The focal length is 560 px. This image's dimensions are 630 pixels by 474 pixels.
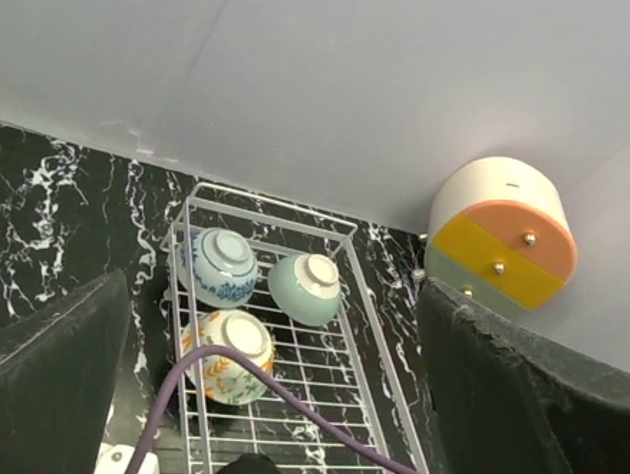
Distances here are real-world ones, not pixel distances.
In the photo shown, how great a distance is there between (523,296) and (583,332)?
0.469 ft

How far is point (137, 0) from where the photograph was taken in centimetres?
71.6

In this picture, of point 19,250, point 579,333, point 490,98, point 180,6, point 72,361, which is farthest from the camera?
point 579,333

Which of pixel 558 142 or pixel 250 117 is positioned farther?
pixel 558 142

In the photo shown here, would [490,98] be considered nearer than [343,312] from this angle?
No

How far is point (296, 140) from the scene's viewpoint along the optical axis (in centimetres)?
93.6

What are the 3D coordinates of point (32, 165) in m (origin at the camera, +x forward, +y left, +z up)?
(0.752, 0.393, 0.099)

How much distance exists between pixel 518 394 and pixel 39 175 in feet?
2.57

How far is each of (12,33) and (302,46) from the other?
0.40m

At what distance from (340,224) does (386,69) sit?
0.31 metres

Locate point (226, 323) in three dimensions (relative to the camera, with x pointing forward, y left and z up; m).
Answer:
(0.632, 0.101, -0.097)

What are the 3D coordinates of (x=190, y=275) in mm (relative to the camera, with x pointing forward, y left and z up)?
(673, 151, -46)

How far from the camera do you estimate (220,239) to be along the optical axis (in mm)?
709

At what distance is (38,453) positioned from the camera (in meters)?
0.09

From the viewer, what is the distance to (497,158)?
103.9 centimetres

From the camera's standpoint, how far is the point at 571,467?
0.07m

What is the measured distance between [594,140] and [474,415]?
3.582ft

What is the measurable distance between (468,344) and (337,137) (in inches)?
33.96

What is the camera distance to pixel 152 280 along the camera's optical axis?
2.429 feet

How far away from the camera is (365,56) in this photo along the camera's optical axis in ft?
2.79

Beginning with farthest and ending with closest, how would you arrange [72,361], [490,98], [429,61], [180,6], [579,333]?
[579,333]
[490,98]
[429,61]
[180,6]
[72,361]

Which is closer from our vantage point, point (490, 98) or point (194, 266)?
point (194, 266)

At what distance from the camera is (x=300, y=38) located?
0.81 m
